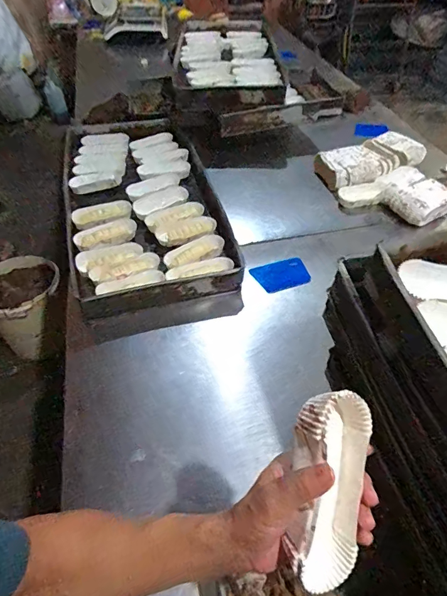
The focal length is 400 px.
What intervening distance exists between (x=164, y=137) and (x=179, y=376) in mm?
996

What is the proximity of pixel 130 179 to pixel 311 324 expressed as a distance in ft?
2.471

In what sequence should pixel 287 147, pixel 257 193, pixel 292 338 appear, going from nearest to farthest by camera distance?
pixel 292 338 → pixel 257 193 → pixel 287 147

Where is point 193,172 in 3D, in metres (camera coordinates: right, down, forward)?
(-0.095, -0.390, 1.242)

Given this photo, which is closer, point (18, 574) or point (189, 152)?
point (18, 574)

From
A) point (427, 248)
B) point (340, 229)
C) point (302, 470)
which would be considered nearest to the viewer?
point (302, 470)

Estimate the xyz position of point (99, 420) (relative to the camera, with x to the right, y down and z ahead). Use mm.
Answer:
(-223, 220, 717)

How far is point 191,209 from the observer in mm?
1096

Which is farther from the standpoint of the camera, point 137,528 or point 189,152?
point 189,152

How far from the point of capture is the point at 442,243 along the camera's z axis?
533mm

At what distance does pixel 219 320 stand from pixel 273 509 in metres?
0.568

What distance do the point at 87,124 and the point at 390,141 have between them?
3.529 feet

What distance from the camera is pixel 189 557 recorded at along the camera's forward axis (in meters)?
0.358

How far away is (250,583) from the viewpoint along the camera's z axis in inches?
21.50

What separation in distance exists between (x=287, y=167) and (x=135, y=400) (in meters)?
0.922

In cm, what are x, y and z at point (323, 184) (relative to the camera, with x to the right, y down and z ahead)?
(30.3, -34.5, 121.7)

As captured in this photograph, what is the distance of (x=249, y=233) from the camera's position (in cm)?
110.9

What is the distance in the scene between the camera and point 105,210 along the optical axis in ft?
3.632

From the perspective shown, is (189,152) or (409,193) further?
(189,152)

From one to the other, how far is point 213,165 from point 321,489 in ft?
4.182

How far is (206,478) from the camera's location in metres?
0.651

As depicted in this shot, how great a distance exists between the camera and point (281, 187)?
1245mm

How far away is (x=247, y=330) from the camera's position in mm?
860
